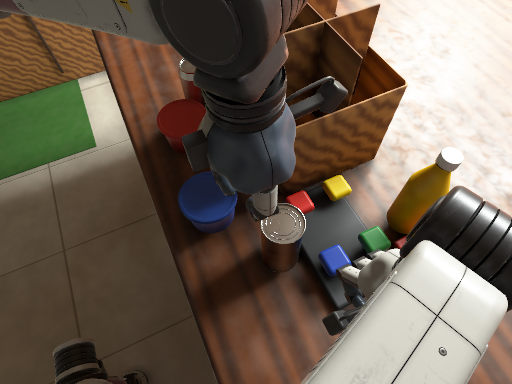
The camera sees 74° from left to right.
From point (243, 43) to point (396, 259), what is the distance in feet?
0.88

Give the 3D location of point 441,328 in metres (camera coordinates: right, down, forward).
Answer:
(0.101, 0.075, 0.185)

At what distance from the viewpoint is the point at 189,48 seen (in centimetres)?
18.0

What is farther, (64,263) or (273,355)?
(64,263)

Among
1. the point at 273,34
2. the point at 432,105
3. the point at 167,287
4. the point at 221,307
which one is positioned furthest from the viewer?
the point at 167,287

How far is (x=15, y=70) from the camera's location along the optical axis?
186.0cm

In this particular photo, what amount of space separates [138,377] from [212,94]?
1.27 m

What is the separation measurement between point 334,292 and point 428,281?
377mm

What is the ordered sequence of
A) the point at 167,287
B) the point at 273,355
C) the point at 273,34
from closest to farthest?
the point at 273,34
the point at 273,355
the point at 167,287

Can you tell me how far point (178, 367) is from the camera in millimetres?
1234

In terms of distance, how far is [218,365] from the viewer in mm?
520

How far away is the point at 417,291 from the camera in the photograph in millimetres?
196

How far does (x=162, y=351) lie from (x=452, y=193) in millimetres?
1286

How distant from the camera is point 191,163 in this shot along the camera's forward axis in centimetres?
27.2

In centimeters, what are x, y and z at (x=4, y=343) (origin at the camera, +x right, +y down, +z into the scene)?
(-96.2, 57.9, 129.1)

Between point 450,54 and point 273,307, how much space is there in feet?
2.62

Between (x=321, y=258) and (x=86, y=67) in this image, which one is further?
(x=86, y=67)

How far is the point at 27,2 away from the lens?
231mm

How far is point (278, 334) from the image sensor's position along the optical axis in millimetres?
540

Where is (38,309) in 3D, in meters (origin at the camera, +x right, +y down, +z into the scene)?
(-0.872, 0.471, 1.354)

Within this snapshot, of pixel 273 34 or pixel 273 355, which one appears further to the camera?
pixel 273 355

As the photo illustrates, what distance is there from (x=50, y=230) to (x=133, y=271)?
460mm

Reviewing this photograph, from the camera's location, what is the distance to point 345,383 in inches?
6.62
